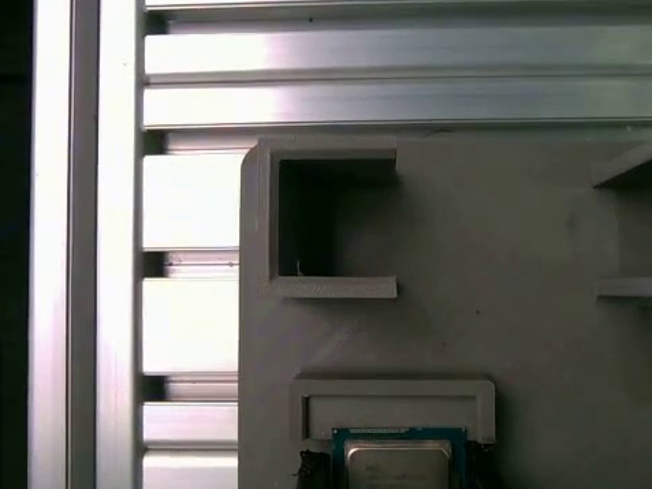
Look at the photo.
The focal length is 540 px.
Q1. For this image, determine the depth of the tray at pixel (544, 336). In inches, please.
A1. 6.2 inches

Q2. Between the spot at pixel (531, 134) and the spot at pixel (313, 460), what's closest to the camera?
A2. The spot at pixel (313, 460)

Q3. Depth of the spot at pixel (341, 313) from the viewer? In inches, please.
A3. 6.5 inches

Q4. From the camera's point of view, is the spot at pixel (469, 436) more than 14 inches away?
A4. No

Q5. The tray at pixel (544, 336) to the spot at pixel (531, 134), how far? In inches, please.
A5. 2.5 inches

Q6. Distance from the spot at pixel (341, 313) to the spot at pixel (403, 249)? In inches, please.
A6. 1.1 inches

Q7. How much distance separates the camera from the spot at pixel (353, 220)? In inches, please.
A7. 6.5 inches

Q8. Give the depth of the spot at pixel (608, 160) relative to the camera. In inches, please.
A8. 6.3 inches

